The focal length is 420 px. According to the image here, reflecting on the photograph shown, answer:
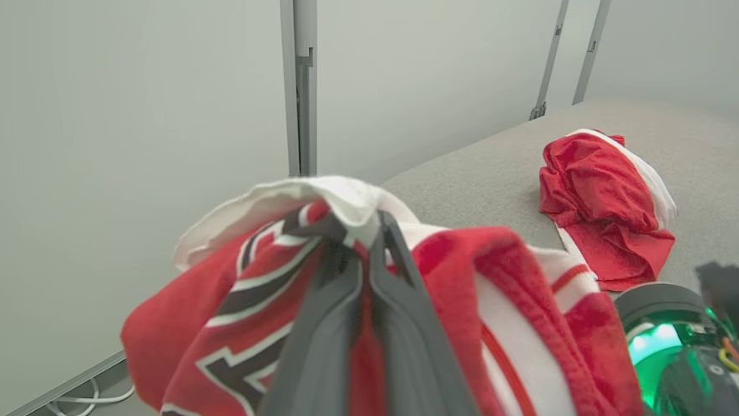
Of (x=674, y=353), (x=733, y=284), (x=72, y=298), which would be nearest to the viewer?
(x=733, y=284)

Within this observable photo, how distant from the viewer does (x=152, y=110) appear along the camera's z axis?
55.9 cm

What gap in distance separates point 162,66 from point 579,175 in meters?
0.543

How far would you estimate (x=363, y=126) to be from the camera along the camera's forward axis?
2.917 feet

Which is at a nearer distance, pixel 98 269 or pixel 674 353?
pixel 674 353

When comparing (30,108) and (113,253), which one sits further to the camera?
(113,253)

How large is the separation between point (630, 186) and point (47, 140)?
66.2cm

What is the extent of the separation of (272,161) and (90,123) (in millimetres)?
293

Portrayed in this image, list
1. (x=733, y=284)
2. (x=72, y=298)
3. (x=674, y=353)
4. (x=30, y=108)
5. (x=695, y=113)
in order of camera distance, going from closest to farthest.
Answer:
1. (x=733, y=284)
2. (x=674, y=353)
3. (x=30, y=108)
4. (x=72, y=298)
5. (x=695, y=113)

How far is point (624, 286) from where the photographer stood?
1.317 feet

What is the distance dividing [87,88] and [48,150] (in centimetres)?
8.8

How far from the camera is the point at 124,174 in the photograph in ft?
1.846

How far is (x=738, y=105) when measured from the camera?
1042mm

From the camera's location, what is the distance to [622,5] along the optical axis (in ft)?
3.878

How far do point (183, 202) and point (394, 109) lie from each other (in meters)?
0.508

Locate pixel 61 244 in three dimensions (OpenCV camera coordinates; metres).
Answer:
(-0.402, 0.048, 0.536)

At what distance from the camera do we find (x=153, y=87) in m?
0.548

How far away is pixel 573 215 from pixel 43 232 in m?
0.648

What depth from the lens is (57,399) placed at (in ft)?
2.102

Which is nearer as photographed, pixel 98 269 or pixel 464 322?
pixel 464 322

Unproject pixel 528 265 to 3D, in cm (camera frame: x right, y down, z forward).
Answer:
(4.3, 1.5, 11.0)

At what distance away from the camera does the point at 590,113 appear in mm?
911

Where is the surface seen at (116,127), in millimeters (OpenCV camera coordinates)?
(-328, -105, 534)
